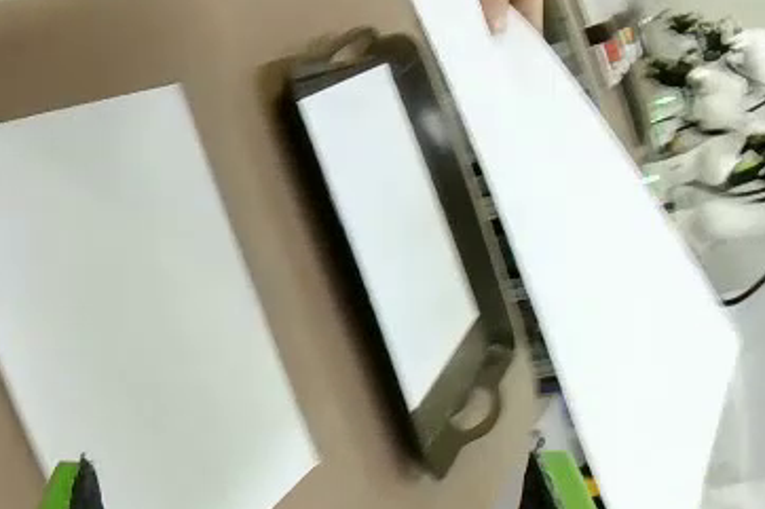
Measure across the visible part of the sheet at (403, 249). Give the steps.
Actual size ~ 29.7 cm
Edges: (342, 82), (445, 363)
Size in the image = sqrt((445 - 342)**2 + (363 - 82)**2) = 299 px
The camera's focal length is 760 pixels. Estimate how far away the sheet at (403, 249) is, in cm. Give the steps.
Distance = focal length * actual size / size in the image = 760 * 29.7 / 299 = 75.5 cm
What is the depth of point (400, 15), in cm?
86.7
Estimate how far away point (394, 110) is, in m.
0.773
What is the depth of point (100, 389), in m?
0.412
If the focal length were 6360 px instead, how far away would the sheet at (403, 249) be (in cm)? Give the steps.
Distance = focal length * actual size / size in the image = 6360 * 29.7 / 299 = 631.7 cm
